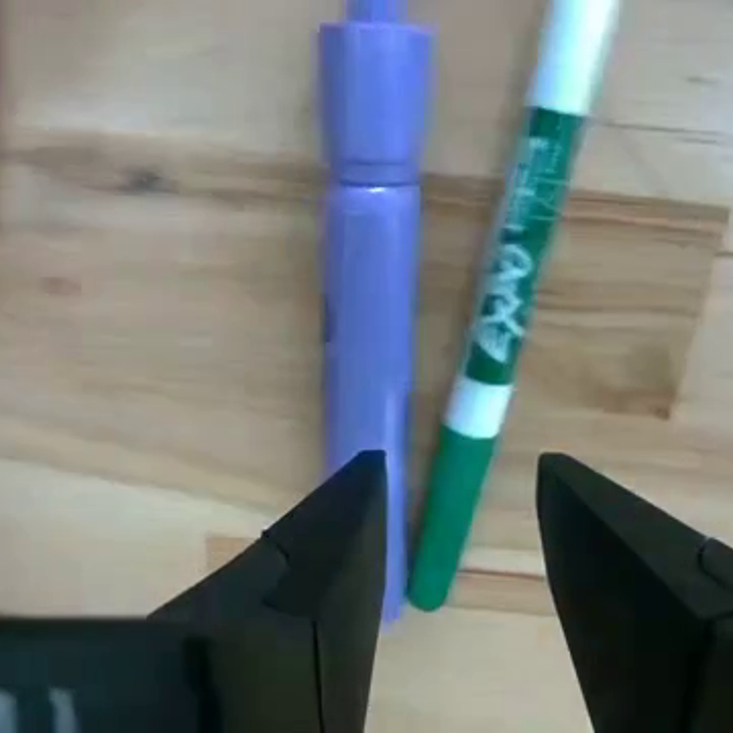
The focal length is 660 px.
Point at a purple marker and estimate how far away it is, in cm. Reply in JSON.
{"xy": [373, 47], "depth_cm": 9.4}
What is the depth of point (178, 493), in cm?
15.3
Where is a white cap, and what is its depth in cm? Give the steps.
Pixel: (577, 60)
Endpoints: (541, 45), (604, 60)
Apparent span = sqrt((604 - 541)**2 + (60 - 45)**2) = 65 px
Real span ~ 1.0 cm
Depth = focal length * real span / apparent span = 660 * 1.0 / 65 = 10.2 cm
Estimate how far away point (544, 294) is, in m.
0.128
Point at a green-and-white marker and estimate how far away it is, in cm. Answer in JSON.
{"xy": [503, 318], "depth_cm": 11.8}
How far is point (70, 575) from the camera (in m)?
0.166
